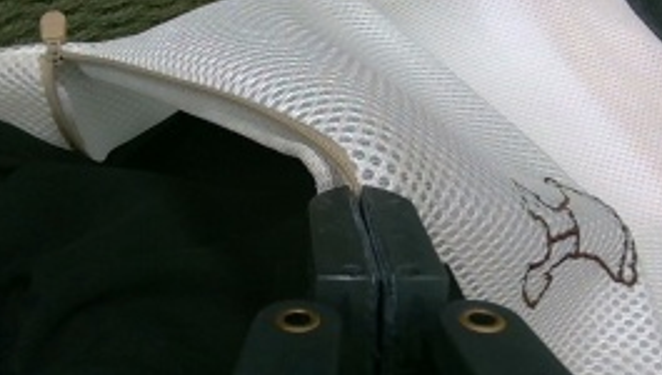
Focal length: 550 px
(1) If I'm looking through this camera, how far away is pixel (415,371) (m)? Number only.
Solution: 0.081
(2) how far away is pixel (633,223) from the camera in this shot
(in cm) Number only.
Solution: 28.9
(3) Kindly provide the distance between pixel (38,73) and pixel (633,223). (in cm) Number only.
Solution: 28.3
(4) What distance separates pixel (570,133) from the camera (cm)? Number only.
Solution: 30.8
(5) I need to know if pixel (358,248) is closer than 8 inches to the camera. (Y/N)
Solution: Y.
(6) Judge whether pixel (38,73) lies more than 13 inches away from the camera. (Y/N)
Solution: N.
